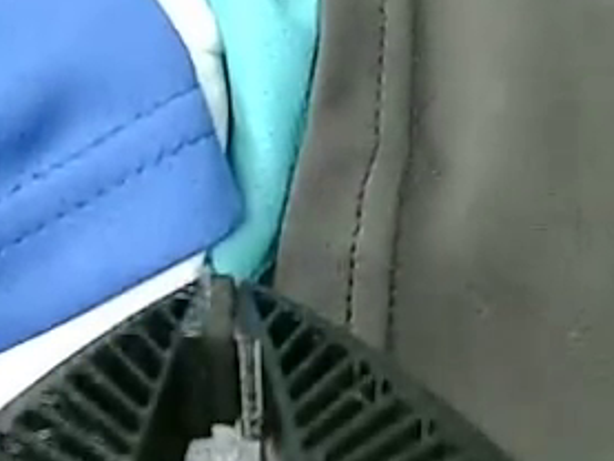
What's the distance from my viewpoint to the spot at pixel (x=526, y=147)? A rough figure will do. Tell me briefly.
Measured from the camera, the spot at pixel (x=526, y=147) is 0.14 metres away.
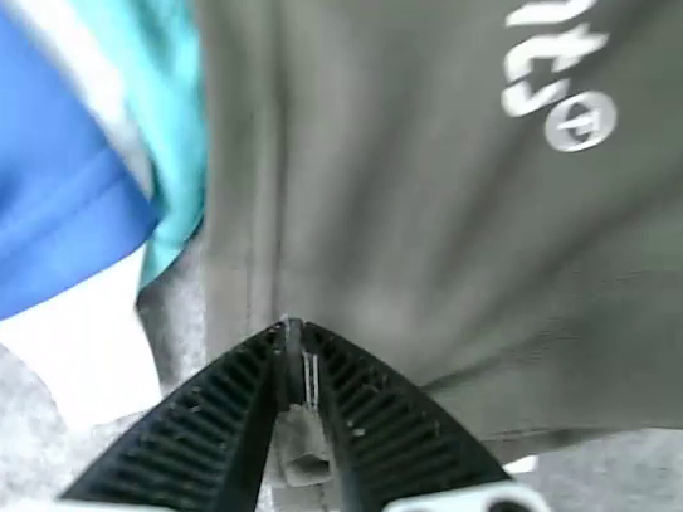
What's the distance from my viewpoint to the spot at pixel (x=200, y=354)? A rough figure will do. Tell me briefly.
Measured from the camera, the spot at pixel (x=200, y=354) is 0.16 metres away.
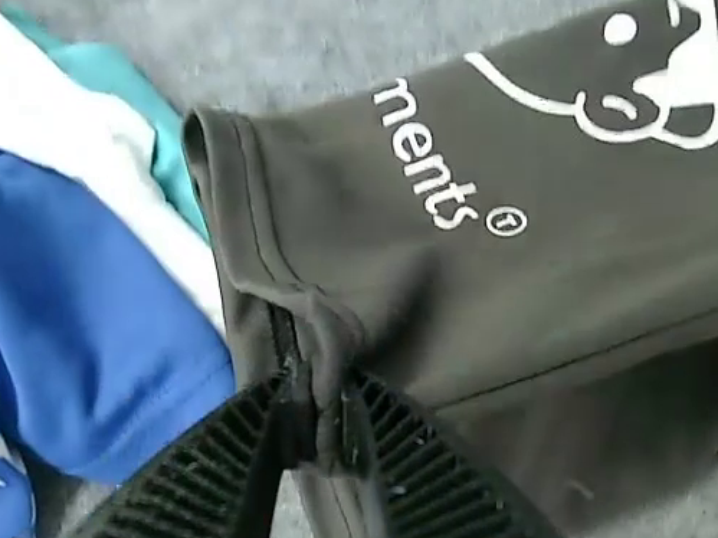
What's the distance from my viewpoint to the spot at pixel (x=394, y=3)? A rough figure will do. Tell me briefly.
Measured from the camera, the spot at pixel (x=394, y=3) is 0.25 metres away.
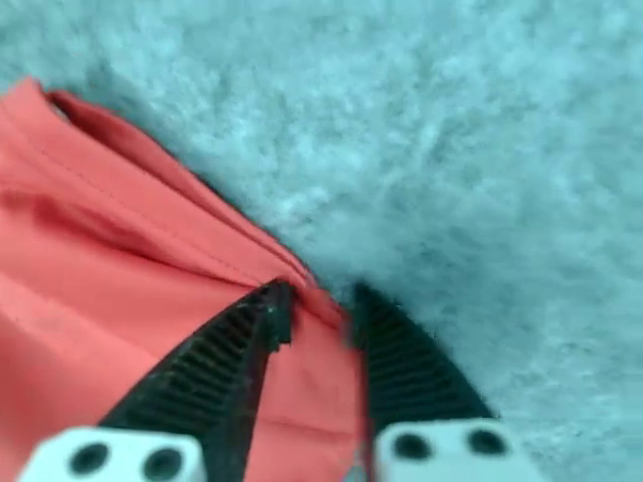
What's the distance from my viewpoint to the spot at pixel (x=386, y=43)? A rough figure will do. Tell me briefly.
Measured from the camera, the spot at pixel (x=386, y=43) is 0.09 metres away.
